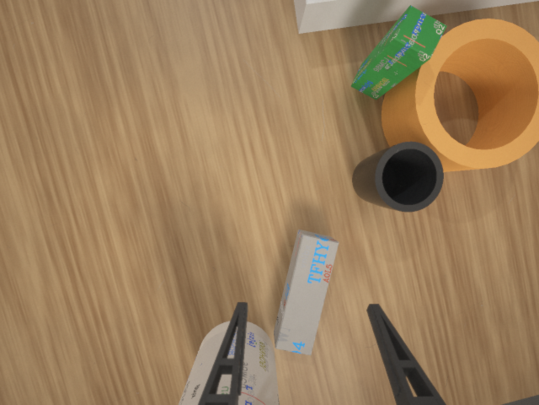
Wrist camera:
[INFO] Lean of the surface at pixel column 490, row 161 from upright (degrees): 90
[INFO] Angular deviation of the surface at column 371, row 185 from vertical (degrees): 1
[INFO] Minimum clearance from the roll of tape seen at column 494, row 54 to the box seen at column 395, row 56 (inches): 0.2
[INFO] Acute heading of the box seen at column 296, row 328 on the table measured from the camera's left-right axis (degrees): 77
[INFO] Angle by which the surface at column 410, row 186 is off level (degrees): 86
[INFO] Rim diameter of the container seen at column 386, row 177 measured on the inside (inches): 1.5
